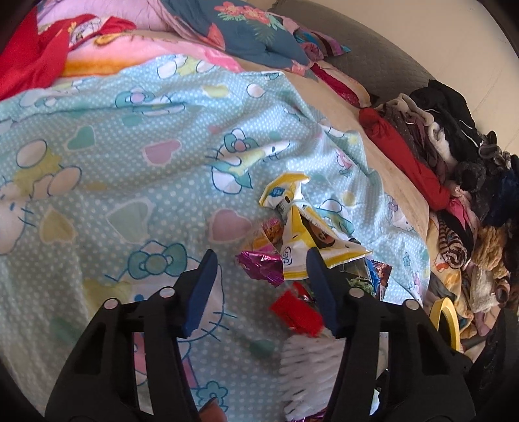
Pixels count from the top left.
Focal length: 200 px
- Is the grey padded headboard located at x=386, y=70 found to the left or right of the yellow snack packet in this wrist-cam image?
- right
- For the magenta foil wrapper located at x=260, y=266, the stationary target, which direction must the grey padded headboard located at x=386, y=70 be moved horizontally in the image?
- left
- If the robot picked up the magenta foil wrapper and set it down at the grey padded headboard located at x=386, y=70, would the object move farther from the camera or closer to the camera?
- farther
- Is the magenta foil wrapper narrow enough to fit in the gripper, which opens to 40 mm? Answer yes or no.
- yes
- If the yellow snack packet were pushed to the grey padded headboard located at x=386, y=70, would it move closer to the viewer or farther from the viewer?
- farther
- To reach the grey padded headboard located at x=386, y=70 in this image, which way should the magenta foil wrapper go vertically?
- up
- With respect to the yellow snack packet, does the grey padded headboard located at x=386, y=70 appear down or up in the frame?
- up
